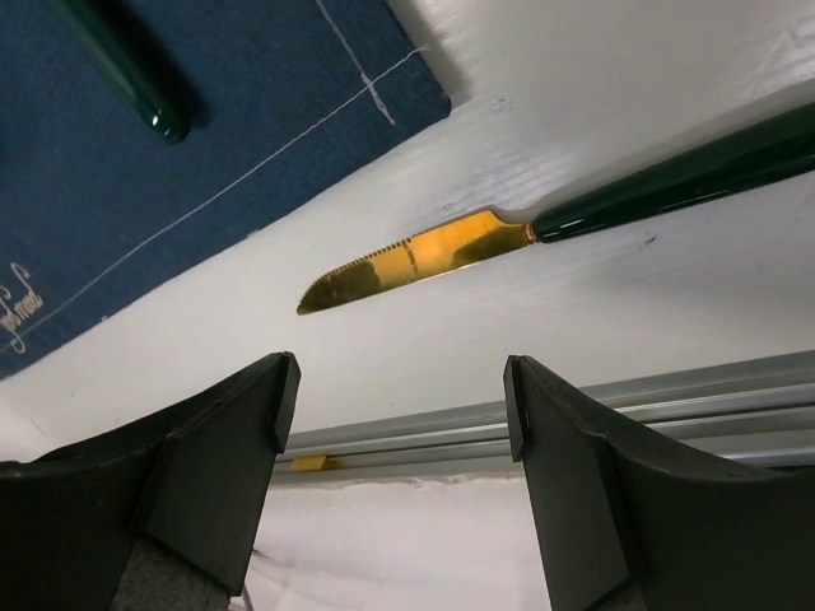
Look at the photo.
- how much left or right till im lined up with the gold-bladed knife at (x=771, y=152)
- Best guess: 9.3 cm right.
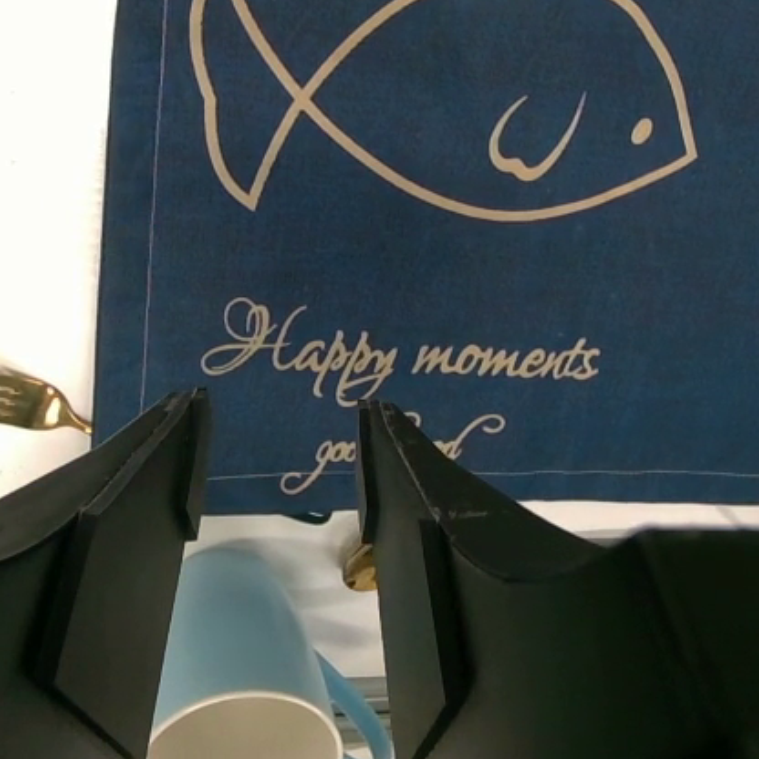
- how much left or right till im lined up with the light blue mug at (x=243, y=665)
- Best guess: 1.8 cm left.
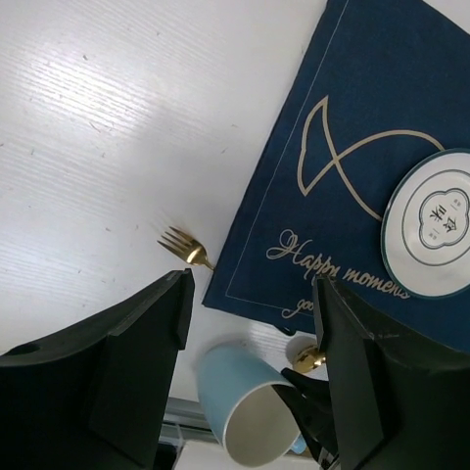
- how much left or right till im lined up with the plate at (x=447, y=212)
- Best guess: 22.0 cm right.
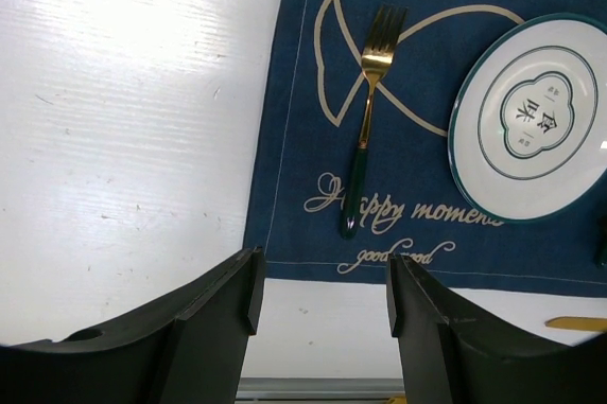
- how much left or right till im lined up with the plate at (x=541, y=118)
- Best guess: 18.4 cm right.
